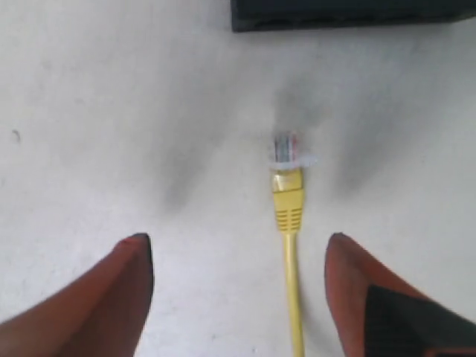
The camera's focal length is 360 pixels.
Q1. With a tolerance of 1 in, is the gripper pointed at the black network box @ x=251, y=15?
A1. nope

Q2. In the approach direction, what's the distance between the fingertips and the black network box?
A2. About 0.5 in, forward only.

